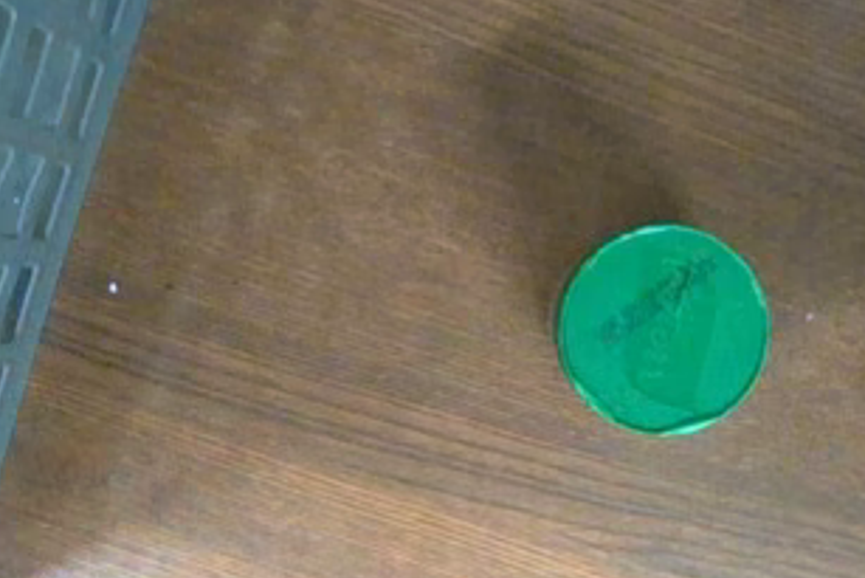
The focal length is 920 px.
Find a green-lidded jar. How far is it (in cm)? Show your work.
Location: (660, 308)
Endpoints: (590, 404), (737, 257)
Span in the image = √((737 - 590)² + (404 - 257)²) = 208 px
Real span ≈ 6.5 cm
Depth = focal length × real span / span in the image = 920 × 6.5 / 208 = 28.8 cm
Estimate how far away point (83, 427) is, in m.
0.359
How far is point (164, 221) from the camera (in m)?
0.360
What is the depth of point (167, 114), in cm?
35.9
